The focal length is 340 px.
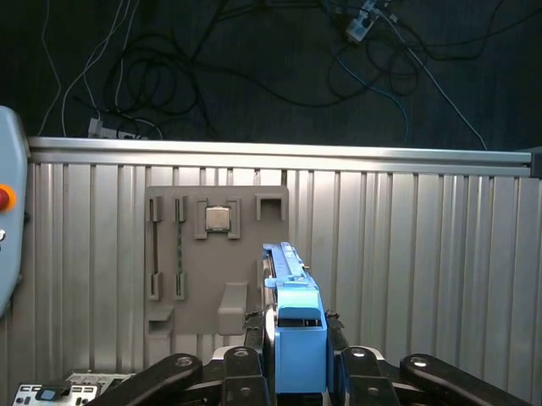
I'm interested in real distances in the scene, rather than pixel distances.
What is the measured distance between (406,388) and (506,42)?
167.5 cm

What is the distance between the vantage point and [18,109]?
4.264 feet

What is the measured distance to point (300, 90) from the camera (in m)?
1.304

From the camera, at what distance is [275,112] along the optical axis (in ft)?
4.286

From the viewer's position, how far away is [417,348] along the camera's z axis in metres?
0.509

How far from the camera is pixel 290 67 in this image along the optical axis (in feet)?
4.257

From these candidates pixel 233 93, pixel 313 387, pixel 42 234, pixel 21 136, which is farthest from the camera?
pixel 233 93

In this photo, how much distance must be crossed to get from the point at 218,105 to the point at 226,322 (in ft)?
3.583

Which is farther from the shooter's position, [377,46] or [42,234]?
[377,46]

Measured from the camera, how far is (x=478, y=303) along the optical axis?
1.675 feet

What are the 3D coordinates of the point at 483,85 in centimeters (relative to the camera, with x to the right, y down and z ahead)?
(85.3, -48.6, 132.7)

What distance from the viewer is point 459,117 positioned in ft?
4.365

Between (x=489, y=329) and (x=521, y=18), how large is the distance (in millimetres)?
1405

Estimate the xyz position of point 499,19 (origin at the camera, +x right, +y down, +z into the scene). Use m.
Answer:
(0.907, -0.745, 1.317)

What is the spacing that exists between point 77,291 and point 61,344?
0.084 meters

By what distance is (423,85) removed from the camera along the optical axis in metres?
1.317

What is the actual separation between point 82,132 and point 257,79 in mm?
716

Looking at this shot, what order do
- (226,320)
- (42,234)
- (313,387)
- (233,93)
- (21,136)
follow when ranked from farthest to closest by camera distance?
1. (233,93)
2. (42,234)
3. (21,136)
4. (226,320)
5. (313,387)

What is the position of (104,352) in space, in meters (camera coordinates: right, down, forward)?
(-0.247, 0.216, 0.493)

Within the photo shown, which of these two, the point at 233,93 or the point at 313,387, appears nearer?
the point at 313,387

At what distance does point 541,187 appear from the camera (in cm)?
50.9

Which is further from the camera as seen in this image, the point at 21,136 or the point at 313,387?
the point at 21,136

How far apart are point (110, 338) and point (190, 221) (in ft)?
0.702
